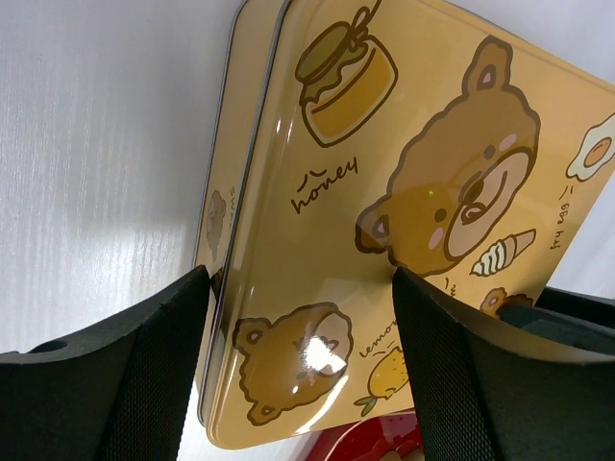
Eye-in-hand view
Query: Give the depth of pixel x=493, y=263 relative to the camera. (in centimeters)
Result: 17.5 centimeters.
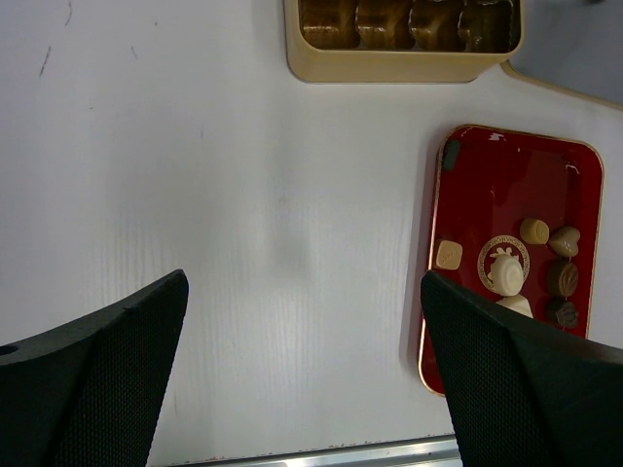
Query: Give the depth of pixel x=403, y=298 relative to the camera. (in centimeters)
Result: 34.1 centimeters.
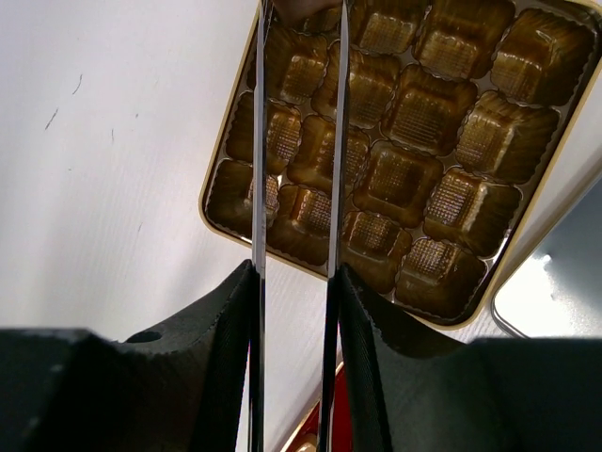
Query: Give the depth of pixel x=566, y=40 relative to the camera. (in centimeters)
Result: 19.7 centimeters.
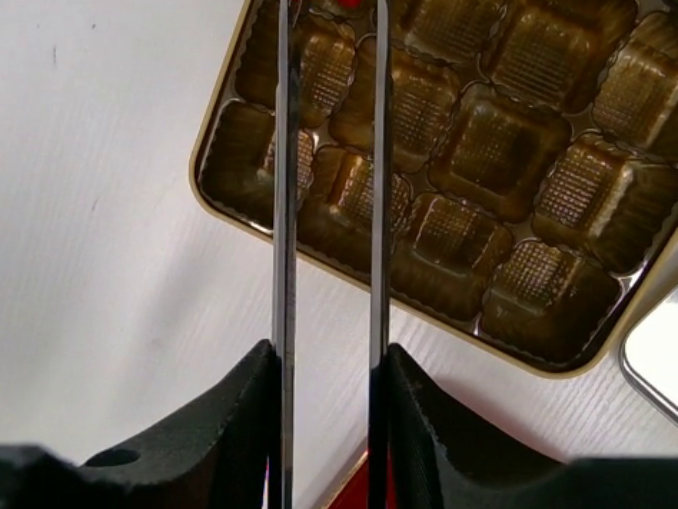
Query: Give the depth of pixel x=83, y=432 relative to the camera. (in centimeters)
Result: 33.7 centimeters.
